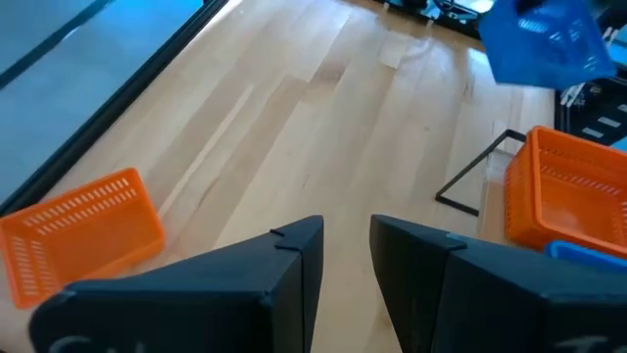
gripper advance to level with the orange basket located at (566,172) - 23.6 cm.
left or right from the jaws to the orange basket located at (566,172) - Right.
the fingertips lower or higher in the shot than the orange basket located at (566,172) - Lower.
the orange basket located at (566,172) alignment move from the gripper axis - Right 26.9 cm, then down 5.7 cm.
